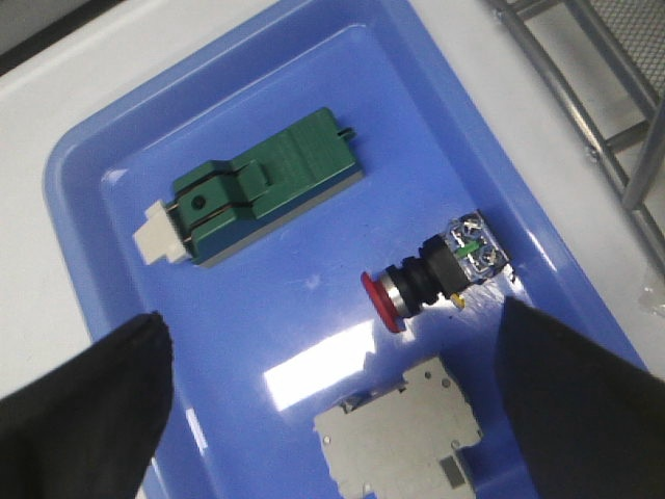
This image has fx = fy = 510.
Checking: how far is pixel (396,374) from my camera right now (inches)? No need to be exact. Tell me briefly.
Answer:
Pixel (396,374) appears at a camera distance of 12 in.
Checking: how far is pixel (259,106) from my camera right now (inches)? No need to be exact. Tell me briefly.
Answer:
Pixel (259,106) has a depth from the camera of 14 in.
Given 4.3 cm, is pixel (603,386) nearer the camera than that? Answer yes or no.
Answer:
no
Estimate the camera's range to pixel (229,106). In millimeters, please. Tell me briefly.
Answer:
In this image, the depth of pixel (229,106) is roughly 352 mm.
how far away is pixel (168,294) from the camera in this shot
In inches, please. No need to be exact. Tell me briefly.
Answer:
Looking through the camera, pixel (168,294) is about 13 in away.
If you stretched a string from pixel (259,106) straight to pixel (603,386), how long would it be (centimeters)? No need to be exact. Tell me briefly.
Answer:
The segment joining pixel (259,106) and pixel (603,386) has a length of 30 cm.
